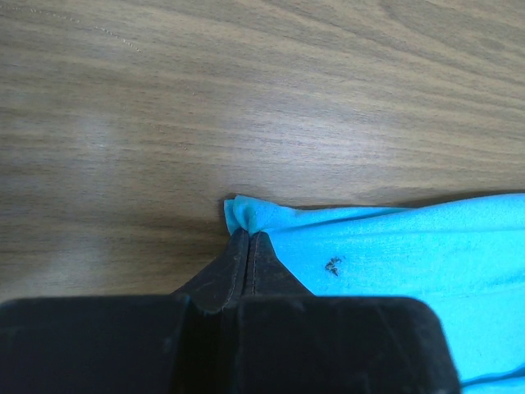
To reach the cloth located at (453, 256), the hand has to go right.
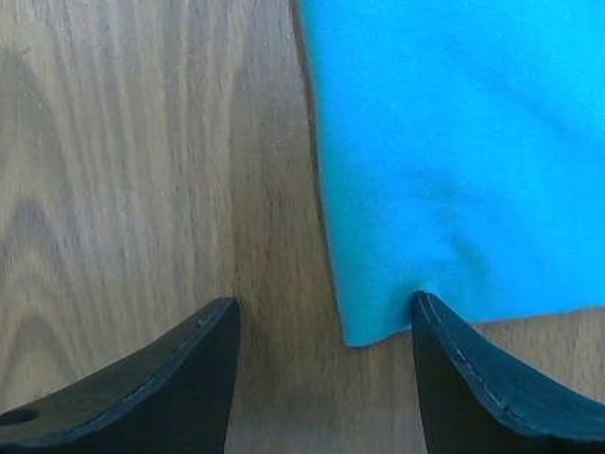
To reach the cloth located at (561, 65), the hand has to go right.
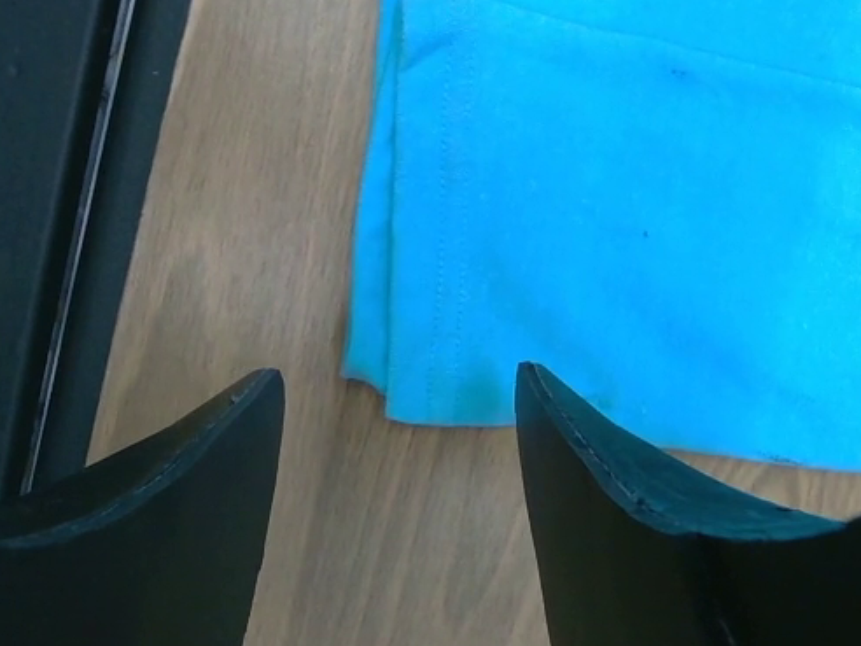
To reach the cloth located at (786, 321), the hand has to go right.
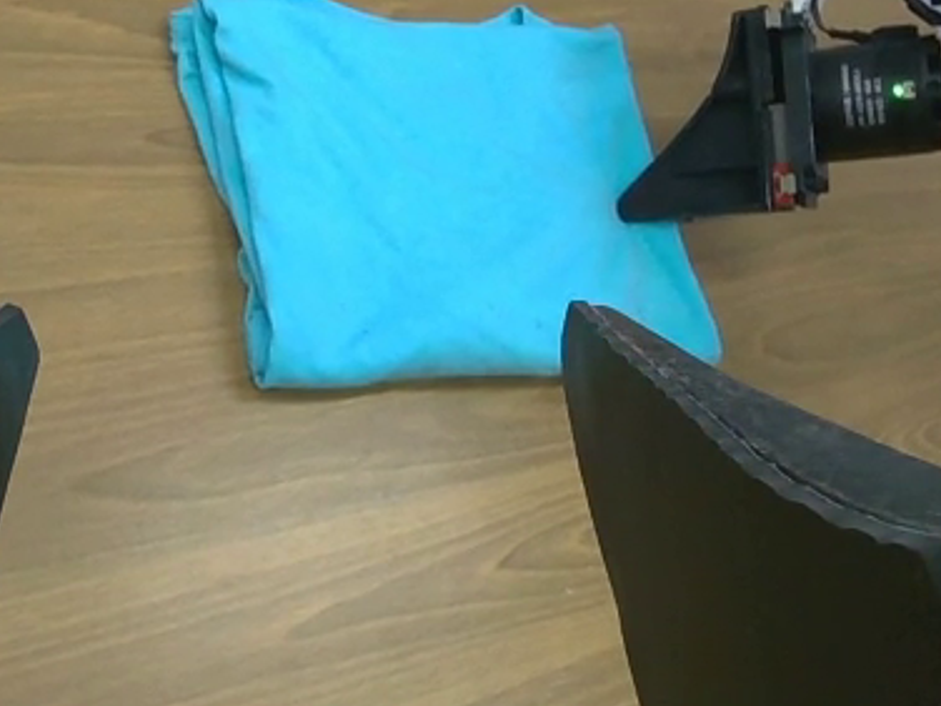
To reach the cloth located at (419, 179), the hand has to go right.
